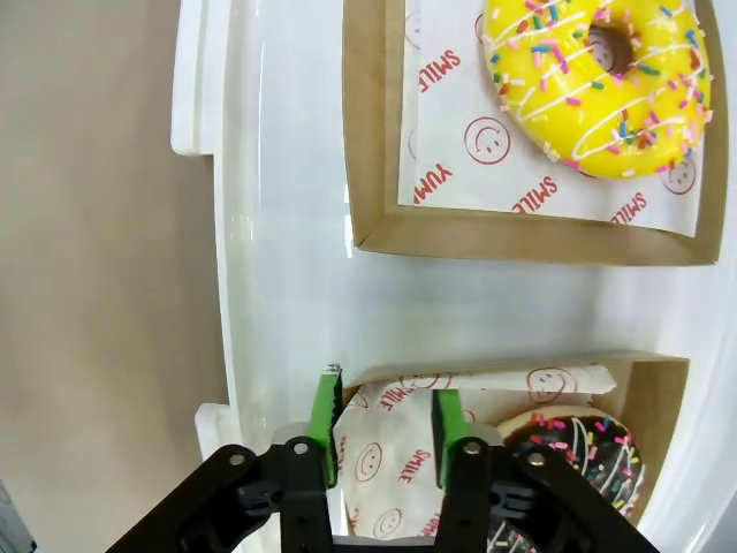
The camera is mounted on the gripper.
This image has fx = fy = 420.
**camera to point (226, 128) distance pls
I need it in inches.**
approx. 5.2 inches

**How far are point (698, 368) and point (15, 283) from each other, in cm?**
approx. 37.4 centimeters

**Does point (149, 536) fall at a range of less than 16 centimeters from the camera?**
yes

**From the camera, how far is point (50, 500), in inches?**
approx. 8.6 inches

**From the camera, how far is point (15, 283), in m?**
approx. 0.174 meters

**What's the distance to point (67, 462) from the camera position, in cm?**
approx. 20.5 centimeters

